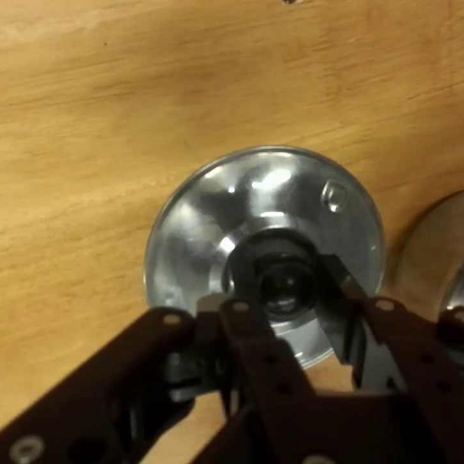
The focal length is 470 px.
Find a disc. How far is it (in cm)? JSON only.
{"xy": [271, 187], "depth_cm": 17.2}
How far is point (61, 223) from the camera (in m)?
0.256
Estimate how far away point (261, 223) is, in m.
0.172
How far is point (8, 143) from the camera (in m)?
0.236
